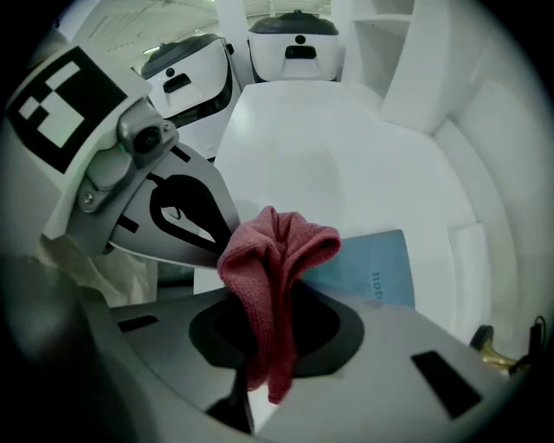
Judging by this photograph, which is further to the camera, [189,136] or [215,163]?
[189,136]

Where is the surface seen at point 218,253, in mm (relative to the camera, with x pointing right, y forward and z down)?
(-51, 102, 29)

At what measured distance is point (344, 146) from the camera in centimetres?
19.6

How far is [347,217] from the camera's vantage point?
5.98 inches

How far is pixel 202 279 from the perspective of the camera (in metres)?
0.134

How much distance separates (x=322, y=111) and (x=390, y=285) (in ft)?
1.144

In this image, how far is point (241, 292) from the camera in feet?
0.212

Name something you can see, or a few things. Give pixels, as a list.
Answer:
- pink cloth (277, 252)

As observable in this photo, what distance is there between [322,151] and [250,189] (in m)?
0.130

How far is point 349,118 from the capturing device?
9.01 inches

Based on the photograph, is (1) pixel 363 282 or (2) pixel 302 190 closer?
(1) pixel 363 282

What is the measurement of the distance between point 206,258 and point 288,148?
19.6cm

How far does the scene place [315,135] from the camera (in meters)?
0.209

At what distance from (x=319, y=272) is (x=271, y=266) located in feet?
0.213

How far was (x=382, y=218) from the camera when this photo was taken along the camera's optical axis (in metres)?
0.147

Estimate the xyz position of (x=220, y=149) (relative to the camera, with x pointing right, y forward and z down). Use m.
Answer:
(-0.110, 0.213, -0.129)

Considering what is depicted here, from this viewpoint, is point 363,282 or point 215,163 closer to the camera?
point 363,282

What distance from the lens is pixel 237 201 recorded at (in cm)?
17.0
